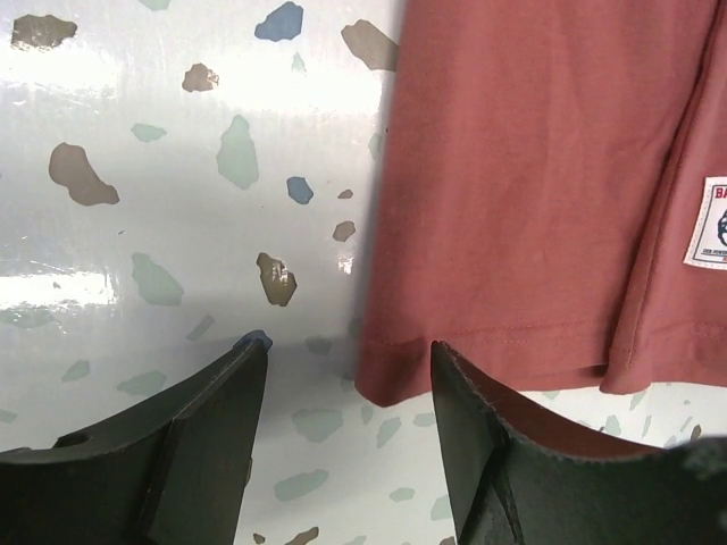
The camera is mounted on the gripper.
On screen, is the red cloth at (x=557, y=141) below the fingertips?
No
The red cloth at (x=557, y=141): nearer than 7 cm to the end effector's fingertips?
No
